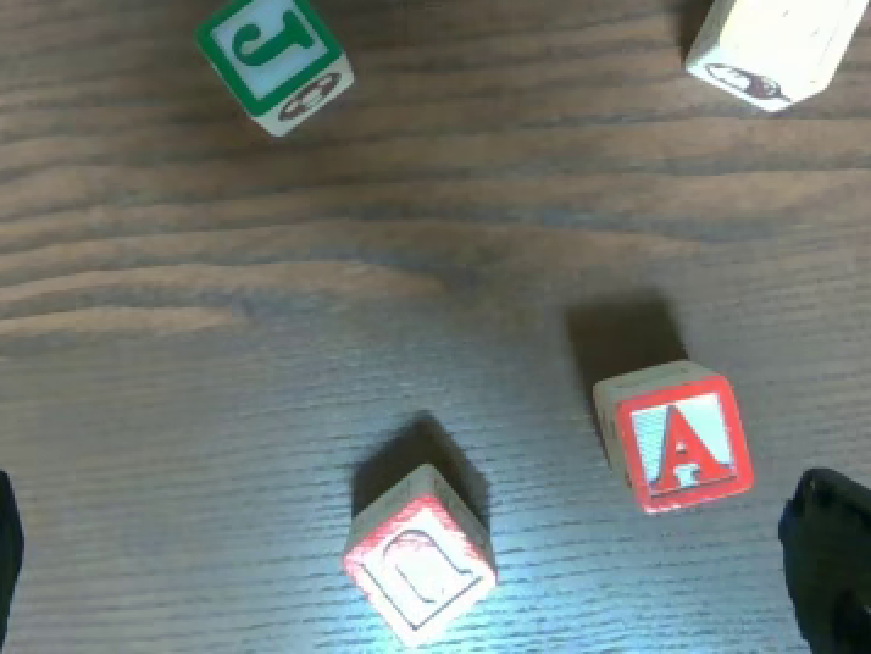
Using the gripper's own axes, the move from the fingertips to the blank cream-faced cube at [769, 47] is 3.8 in right, 1.0 in up and 5.2 in forward.
